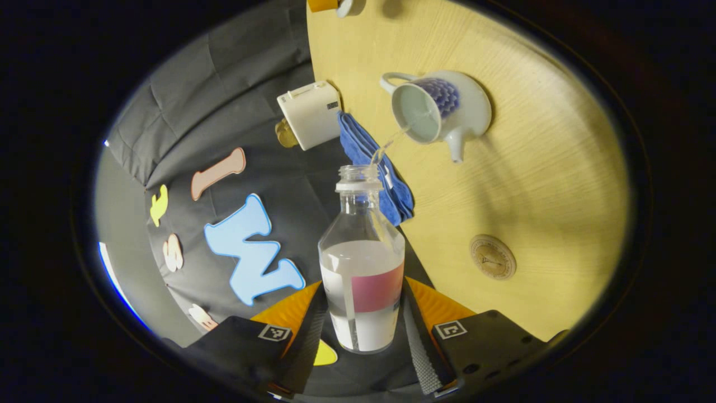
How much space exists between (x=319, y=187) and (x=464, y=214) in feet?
1.547

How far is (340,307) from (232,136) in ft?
2.991

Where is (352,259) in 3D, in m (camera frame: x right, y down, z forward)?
(-0.004, 0.037, 0.100)

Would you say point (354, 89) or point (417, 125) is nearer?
point (417, 125)

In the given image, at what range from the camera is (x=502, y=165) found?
0.143 meters

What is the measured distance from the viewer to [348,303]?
0.102 m

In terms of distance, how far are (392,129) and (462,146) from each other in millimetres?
232

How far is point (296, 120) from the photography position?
0.449 metres

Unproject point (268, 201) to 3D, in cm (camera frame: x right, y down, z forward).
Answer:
(-32.0, -1.1, 58.1)

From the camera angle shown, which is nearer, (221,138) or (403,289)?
(403,289)

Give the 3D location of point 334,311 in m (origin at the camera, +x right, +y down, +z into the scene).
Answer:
(-0.018, 0.091, 0.111)

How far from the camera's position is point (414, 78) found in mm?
140

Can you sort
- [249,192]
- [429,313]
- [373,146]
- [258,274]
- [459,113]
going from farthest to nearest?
[249,192]
[258,274]
[373,146]
[459,113]
[429,313]

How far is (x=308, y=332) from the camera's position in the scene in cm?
6.9

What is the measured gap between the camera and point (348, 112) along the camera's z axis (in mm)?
465

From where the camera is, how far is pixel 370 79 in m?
0.263

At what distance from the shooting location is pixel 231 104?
1.995 feet

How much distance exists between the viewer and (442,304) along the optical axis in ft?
0.282

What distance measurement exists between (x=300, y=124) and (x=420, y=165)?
15.06 inches

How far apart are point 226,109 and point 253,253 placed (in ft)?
2.750

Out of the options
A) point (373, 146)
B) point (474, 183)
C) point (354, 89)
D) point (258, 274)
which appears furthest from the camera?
point (258, 274)

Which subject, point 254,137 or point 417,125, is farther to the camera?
point 254,137

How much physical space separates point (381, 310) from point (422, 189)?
29.7 centimetres
